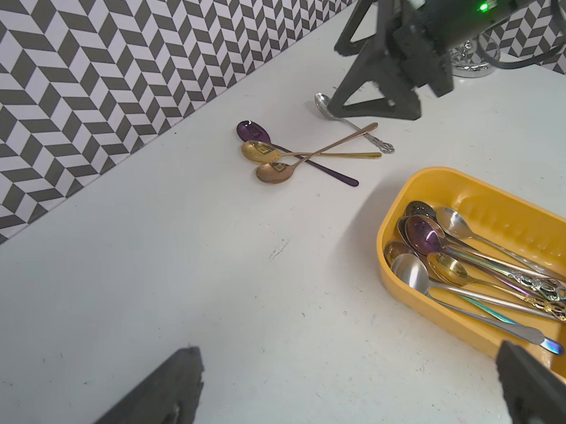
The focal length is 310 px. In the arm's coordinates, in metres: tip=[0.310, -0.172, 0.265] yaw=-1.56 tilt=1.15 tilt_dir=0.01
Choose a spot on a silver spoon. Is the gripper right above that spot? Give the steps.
Silver spoon: pixel (382, 146)
Where the gripper would land: (331, 413)
Error right in the image ≈ 0.087 m
Error up in the image ≈ 0.320 m
Image right, in the arm's axes = (cos(yaw), sin(yaw)) = (cos(-1.56), sin(-1.56)) = (0.011, -1.000)
Image up, in the arm's axes = (-sin(yaw), cos(yaw)) = (1.000, 0.011)
Move = error right · image right + error up · image up = 0.087 · (0.011, -1.000) + 0.320 · (1.000, 0.011) = (0.321, -0.083) m
New position = tip + move = (0.310, -0.172) + (0.321, -0.083) = (0.631, -0.255) m
Length of the move = √(0.321² + (-0.083)²) = 0.332 m
Lined up (within 0.02 m)? 0.332 ≥ 0.02, so no
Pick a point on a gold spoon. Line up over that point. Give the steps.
Gold spoon: pixel (277, 171)
Where the gripper would land: (331, 413)
Error right in the image ≈ -0.072 m
Error up in the image ≈ 0.263 m
Image right, in the arm's axes = (cos(yaw), sin(yaw)) = (cos(-1.56), sin(-1.56)) = (0.011, -1.000)
Image up, in the arm's axes = (-sin(yaw), cos(yaw)) = (1.000, 0.011)
Move = error right · image right + error up · image up = -0.072 · (0.011, -1.000) + 0.263 · (1.000, 0.011) = (0.262, 0.075) m
New position = tip + move = (0.310, -0.172) + (0.262, 0.075) = (0.572, -0.097) m
Length of the move = √(0.262² + 0.075²) = 0.273 m
Lined up before the move (within 0.02 m)? 0.273 ≥ 0.02, so no
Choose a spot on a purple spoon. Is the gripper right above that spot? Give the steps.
Purple spoon: pixel (249, 131)
Where the gripper would land: (331, 413)
Error right in the image ≈ -0.123 m
Error up in the image ≈ 0.340 m
Image right, in the arm's axes = (cos(yaw), sin(yaw)) = (cos(-1.56), sin(-1.56)) = (0.011, -1.000)
Image up, in the arm's axes = (-sin(yaw), cos(yaw)) = (1.000, 0.011)
Move = error right · image right + error up · image up = -0.123 · (0.011, -1.000) + 0.340 · (1.000, 0.011) = (0.339, 0.127) m
New position = tip + move = (0.310, -0.172) + (0.339, 0.127) = (0.649, -0.045) m
Length of the move = √(0.339² + 0.127²) = 0.362 m
Lined up (within 0.02 m)? 0.362 ≥ 0.02, so no
